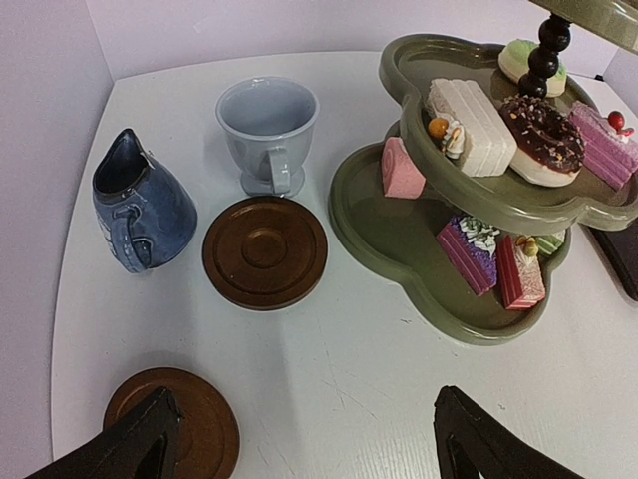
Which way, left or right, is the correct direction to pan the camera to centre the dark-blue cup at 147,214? left
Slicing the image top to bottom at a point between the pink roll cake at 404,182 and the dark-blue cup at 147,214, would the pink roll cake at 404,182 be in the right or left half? right
